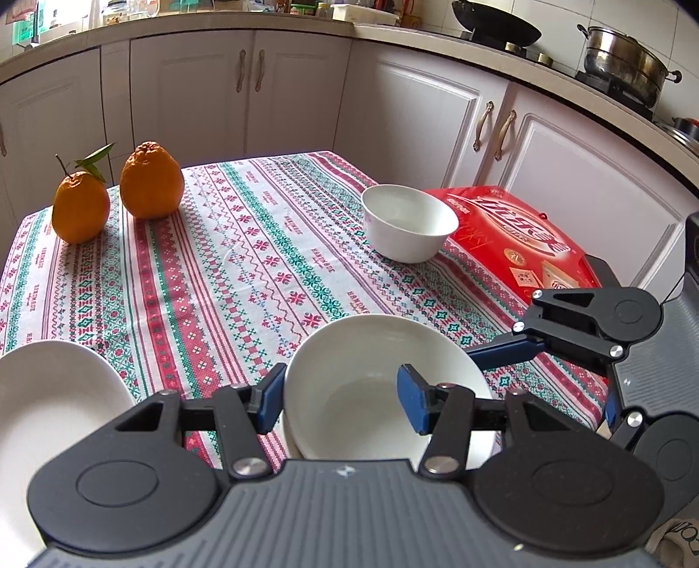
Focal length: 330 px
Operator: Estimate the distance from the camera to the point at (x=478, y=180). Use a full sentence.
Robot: The distance between the camera and the point at (x=478, y=180) comes out to 78.7 centimeters.
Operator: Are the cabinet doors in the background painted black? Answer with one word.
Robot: No
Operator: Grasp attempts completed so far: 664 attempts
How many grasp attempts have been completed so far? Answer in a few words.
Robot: 664 attempts
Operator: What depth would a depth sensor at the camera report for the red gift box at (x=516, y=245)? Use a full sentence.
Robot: The camera sees the red gift box at (x=516, y=245) at a depth of 46.7 centimeters.
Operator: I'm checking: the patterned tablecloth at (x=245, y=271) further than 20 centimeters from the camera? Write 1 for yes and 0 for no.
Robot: 1
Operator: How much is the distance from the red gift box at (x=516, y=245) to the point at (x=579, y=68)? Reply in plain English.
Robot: Straight-line distance, the red gift box at (x=516, y=245) to the point at (x=579, y=68): 92.3 centimeters.
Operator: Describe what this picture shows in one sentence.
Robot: A black robotic gripper holds a white bowl over a table with a colourful cloth, with two orange fruits, other white dishes and a red package nearby in a kitchen.
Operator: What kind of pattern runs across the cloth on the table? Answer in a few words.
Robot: Stripes with small decorative motifs
